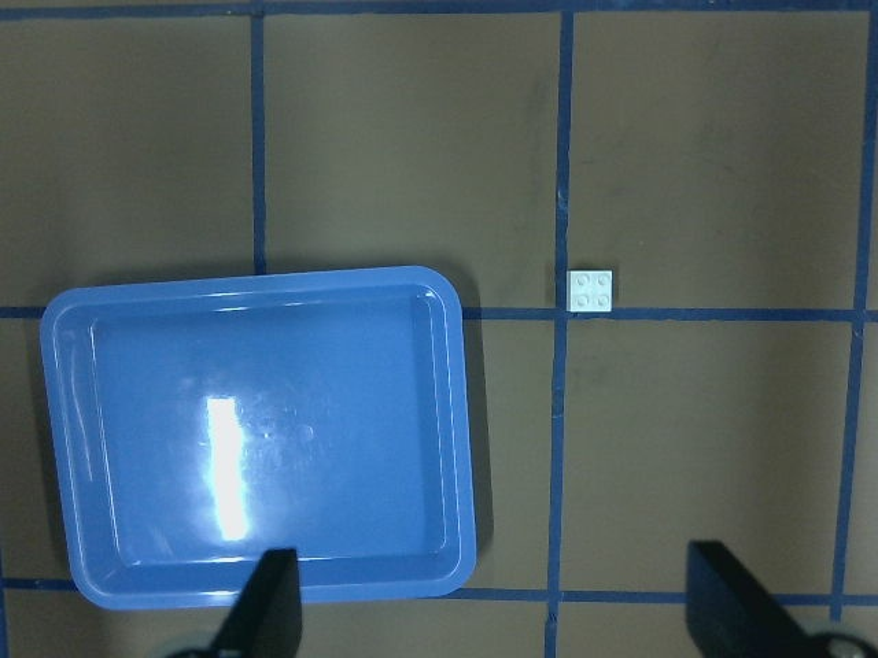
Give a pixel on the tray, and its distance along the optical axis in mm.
(261, 437), 538mm
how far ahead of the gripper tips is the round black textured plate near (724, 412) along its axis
not in frame
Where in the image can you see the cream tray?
no cream tray in view
